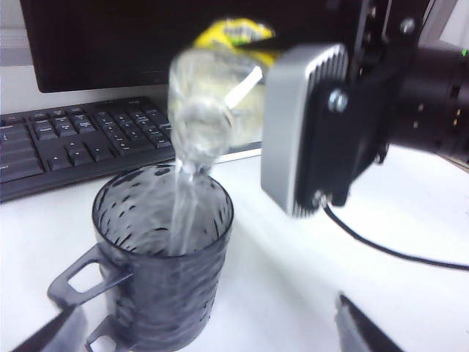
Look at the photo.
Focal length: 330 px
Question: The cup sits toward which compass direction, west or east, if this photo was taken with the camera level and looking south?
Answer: east

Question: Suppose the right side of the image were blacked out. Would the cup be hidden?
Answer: no

